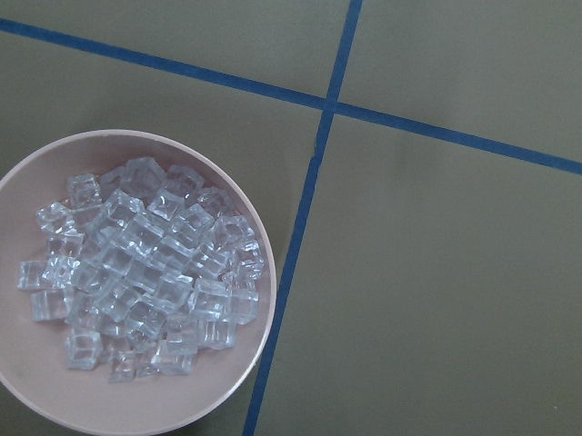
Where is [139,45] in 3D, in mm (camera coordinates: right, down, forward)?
(-129, -144, 355)

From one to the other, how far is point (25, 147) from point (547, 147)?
0.450 metres

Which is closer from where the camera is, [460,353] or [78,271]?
[78,271]

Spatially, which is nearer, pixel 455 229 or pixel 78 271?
pixel 78 271

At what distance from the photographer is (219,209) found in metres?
0.316

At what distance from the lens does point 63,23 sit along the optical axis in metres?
0.353

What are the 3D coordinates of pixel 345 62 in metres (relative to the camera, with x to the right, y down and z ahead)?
(0.045, -0.131, 0.357)

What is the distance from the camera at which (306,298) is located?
37.1cm

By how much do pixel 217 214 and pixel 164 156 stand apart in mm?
57

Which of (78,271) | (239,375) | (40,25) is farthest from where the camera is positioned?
(40,25)

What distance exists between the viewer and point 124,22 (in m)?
0.353

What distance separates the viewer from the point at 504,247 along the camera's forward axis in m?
0.370

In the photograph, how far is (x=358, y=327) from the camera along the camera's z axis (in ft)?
1.225

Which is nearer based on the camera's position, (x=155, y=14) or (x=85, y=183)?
(x=85, y=183)

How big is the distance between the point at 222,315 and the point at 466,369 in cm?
22.6

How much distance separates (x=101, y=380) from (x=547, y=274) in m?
0.383

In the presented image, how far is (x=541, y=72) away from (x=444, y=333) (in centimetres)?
24.2

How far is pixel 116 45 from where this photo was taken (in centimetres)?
35.5

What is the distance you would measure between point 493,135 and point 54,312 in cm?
38.4

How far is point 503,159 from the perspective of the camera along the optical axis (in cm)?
36.4

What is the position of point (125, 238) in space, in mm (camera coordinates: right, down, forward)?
(-123, 16, 310)

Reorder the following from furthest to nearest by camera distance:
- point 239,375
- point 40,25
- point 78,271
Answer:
1. point 40,25
2. point 78,271
3. point 239,375

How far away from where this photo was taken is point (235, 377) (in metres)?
0.284
